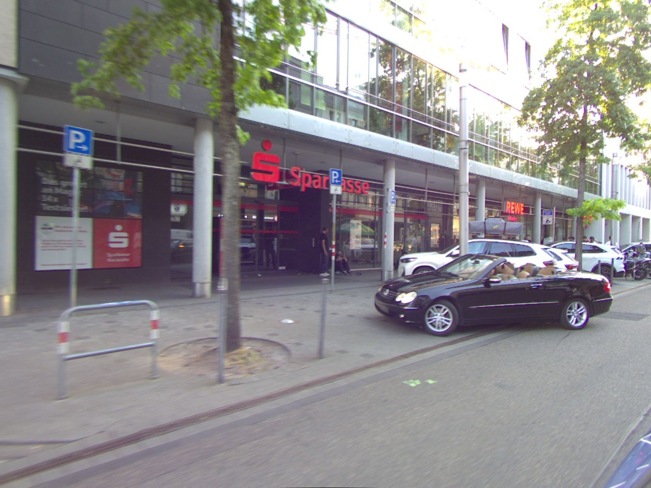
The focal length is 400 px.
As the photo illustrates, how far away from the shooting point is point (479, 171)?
16567 mm

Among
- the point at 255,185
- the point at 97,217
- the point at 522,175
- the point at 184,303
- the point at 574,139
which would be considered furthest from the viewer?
the point at 522,175

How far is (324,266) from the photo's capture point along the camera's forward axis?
14.9 m

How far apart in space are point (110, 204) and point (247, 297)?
14.9 feet

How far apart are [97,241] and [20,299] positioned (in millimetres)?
2482

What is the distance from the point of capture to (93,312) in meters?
7.41

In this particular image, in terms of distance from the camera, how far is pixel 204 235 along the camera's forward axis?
13.5 meters

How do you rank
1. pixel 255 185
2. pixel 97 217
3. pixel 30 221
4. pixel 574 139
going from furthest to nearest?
1. pixel 255 185
2. pixel 574 139
3. pixel 97 217
4. pixel 30 221

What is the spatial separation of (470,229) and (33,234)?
10613 millimetres

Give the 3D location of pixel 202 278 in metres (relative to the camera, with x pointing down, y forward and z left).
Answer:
(1.05, 12.78, 3.88)

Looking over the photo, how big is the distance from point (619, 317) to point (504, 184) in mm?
12267

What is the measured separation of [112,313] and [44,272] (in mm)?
3797

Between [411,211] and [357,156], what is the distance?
8.15 metres

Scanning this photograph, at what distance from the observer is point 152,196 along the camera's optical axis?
37.0ft

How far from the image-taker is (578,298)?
7353 mm

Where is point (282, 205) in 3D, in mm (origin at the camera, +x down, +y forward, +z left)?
(-1436, 15858, 1675)

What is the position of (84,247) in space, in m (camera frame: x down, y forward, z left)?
(0.08, 10.26, 6.10)

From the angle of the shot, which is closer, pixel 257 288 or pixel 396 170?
pixel 257 288

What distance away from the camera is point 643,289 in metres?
13.6

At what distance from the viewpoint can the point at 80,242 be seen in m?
10.2

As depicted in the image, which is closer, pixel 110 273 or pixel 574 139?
pixel 110 273

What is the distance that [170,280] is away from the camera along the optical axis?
11.9 m

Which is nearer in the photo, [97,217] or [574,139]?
[97,217]
